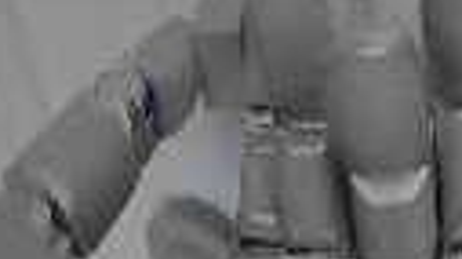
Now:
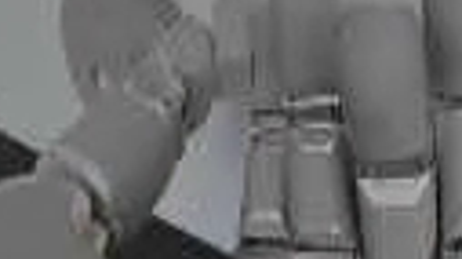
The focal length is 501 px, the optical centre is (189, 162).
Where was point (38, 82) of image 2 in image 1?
[116, 254]
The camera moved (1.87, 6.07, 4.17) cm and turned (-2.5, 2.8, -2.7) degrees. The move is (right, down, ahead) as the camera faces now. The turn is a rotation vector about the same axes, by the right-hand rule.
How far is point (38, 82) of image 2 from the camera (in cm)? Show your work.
Match in image 1: (116, 254)
Lens distortion: too large to triangulate
Depth ≈ 24.8 cm
